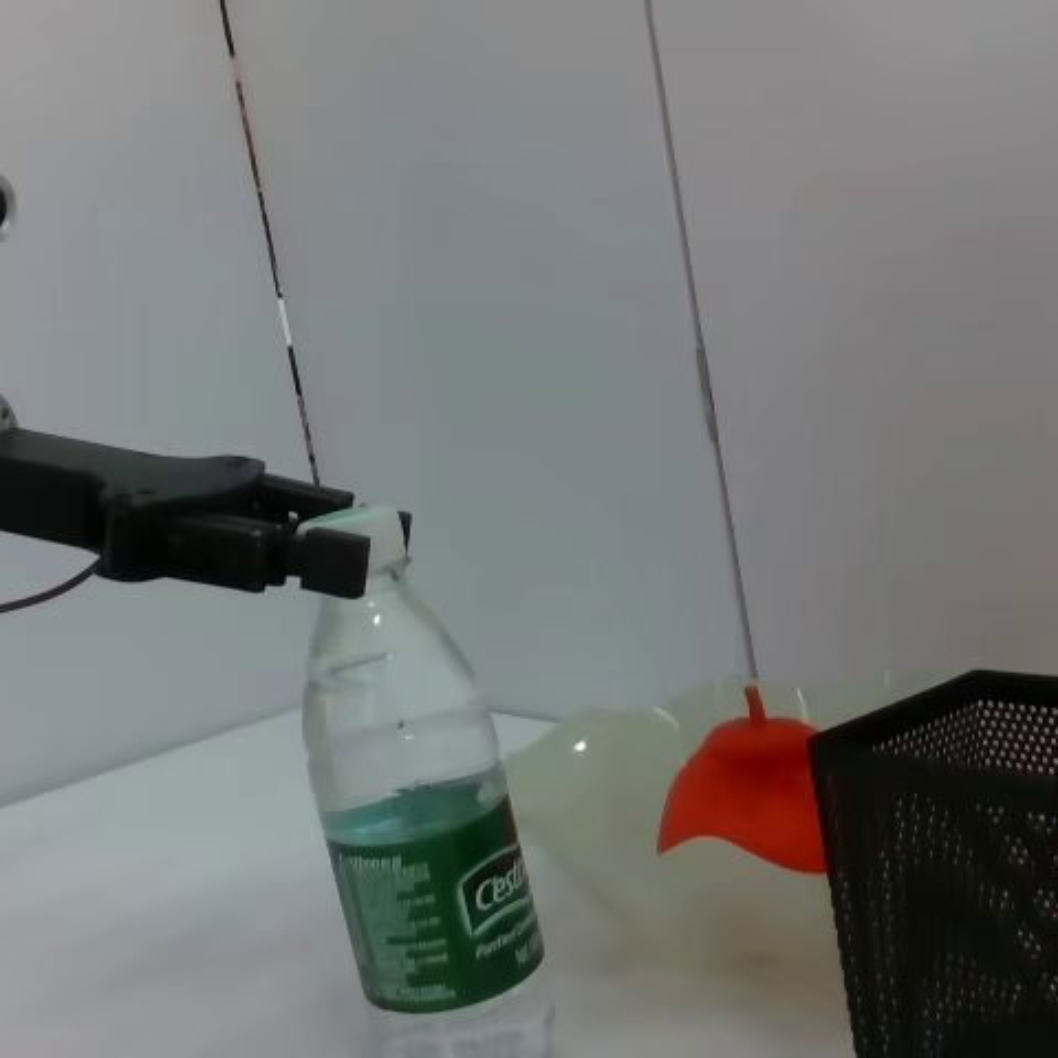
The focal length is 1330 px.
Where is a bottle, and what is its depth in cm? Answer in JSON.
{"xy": [402, 737], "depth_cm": 38.8}
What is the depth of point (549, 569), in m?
0.805
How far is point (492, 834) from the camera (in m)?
0.393
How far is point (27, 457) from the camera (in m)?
0.419
